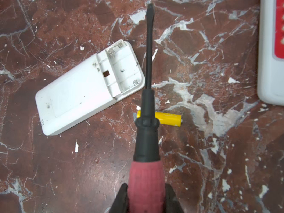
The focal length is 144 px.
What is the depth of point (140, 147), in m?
0.086
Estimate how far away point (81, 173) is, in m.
0.161
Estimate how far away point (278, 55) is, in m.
0.111
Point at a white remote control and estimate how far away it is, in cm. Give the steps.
Position in the image: (87, 87)
Edges: (38, 114), (137, 60)
Size in the image = √((137 − 38)² + (114 − 60)²) = 113 px
Actual size ≈ 12.5 cm
Distance from the camera = focal length × actual size ÷ size in the image = 144 × 12.5 ÷ 113 = 15.9 cm
